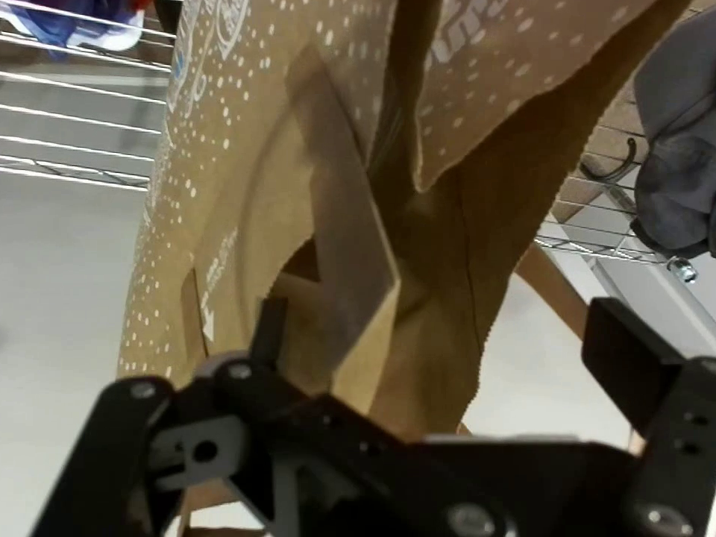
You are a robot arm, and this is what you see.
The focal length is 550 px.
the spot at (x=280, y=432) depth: 9 centimetres
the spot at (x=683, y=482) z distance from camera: 8 centimetres
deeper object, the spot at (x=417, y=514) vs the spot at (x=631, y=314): the spot at (x=631, y=314)
